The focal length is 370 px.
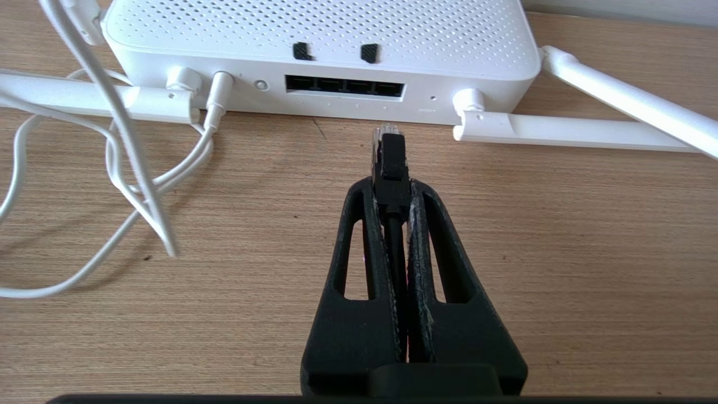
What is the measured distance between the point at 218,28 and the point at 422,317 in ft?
0.487

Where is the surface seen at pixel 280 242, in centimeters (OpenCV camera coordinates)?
(-3.3, 1.5, 14.9)

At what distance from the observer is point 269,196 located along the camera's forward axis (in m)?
0.159

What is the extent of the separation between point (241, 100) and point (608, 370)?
0.189 metres

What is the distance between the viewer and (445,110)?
17.8 cm

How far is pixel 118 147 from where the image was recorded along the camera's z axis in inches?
5.96

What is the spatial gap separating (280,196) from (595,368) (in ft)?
0.461

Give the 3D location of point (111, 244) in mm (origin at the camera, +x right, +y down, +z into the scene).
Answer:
(-93, 15, 135)

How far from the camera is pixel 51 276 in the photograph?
13.5cm

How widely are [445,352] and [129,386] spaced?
0.112m

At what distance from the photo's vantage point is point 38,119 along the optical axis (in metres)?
0.146

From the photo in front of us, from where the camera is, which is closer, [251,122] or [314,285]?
[314,285]

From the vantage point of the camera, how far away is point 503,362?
0.069 m

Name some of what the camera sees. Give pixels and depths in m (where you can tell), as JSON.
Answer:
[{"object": "thin white cord", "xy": [216, 103]}, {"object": "bench", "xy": [560, 252], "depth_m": 0.156}, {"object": "ethernet cable", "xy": [390, 160]}]

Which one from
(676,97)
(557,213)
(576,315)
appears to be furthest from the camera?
(676,97)

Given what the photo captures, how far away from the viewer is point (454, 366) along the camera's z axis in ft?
0.201

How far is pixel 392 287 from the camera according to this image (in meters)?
0.095

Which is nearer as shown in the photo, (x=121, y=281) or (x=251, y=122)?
(x=121, y=281)
